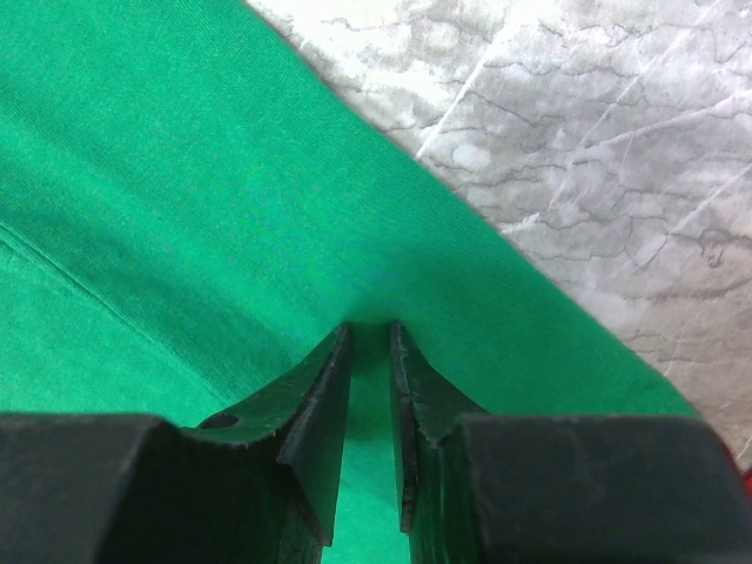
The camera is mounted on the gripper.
How much lateral travel brings the tool tip in line with the green cloth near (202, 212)?
A) right: 5 cm B) left: 5 cm
=> B
How far ahead, along the approach direction, is the green cloth from the gripper fingers?
A) 3 cm B) 2 cm
=> B
